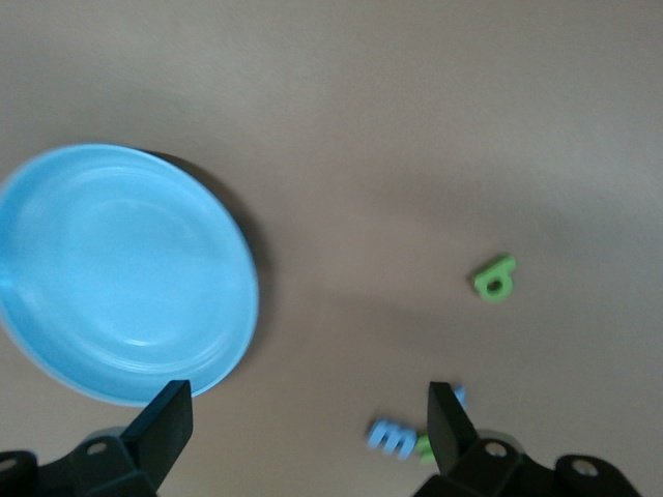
Input: Which horizontal direction does the green letter take toward the blue plate seen at [114, 269] in this image, right or left?
Output: Left.
Input: Is the green letter under 1 cm across?
Output: No.
